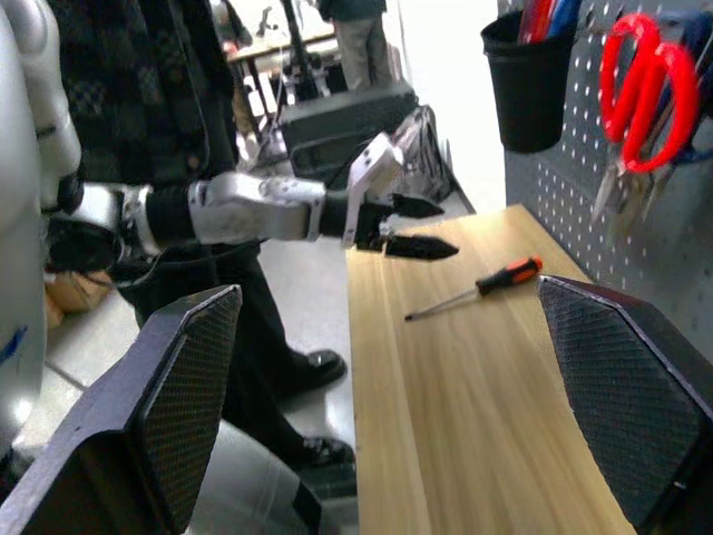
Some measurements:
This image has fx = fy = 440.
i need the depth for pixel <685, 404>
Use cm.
Roughly 6.0 centimetres.
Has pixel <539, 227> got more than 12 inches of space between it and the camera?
Yes.
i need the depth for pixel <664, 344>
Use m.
Approximately 0.067 metres.
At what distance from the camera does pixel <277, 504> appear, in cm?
Close to 45.2 centimetres.
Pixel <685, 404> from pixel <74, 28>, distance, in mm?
699 millimetres or so.
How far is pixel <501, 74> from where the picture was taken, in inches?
Pixel <501, 74> sits about 15.4 inches away.
